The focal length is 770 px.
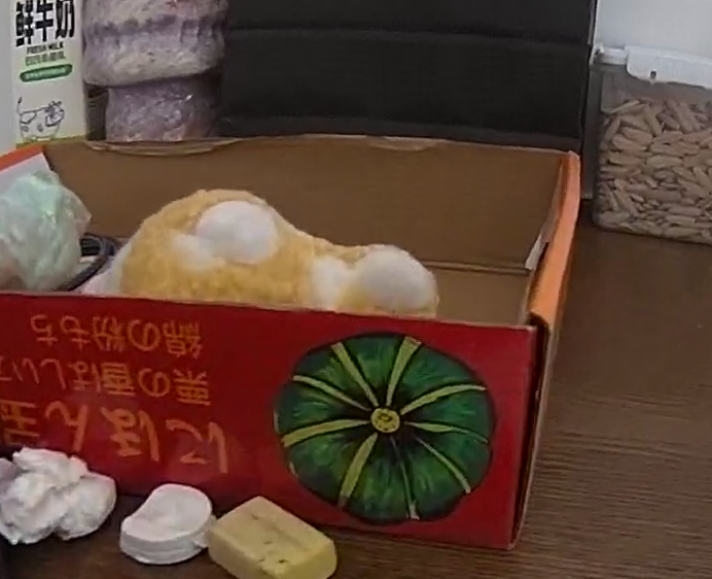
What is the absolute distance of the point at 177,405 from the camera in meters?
0.206

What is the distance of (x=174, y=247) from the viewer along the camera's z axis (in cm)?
20.8

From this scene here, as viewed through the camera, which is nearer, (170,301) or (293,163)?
(170,301)

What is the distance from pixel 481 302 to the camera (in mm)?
361

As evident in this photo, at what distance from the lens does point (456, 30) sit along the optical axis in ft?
1.545

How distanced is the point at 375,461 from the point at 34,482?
10.0 cm

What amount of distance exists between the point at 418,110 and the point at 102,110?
29.2 cm

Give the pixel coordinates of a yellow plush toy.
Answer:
(267,262)

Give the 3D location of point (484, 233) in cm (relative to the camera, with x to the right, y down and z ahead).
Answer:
(6.5, -2.9, 39.2)

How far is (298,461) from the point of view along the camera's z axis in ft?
0.666

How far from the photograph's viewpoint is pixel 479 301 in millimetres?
364

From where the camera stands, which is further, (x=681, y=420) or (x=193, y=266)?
(x=681, y=420)

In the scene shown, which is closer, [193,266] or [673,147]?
[193,266]

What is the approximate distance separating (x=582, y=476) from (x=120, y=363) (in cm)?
14.6

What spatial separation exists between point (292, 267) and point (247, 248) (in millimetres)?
16

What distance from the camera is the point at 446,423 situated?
0.610 feet

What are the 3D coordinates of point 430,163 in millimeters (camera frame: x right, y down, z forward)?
(36, -64, 387)

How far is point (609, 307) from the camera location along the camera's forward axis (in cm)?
36.5
